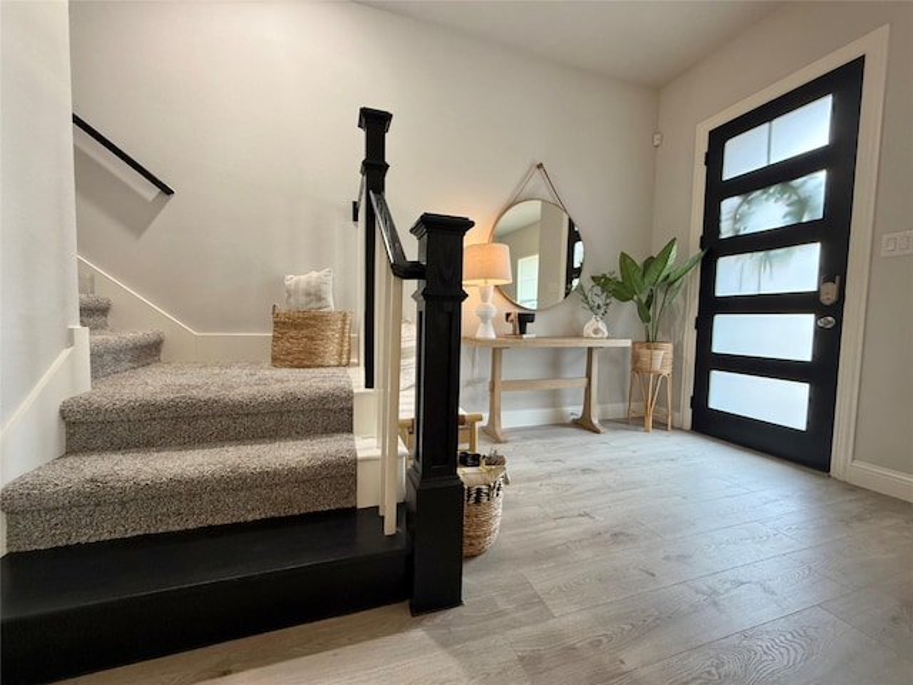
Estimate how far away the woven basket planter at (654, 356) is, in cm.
300.8
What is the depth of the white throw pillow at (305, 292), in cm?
219.9
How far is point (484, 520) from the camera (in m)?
1.40
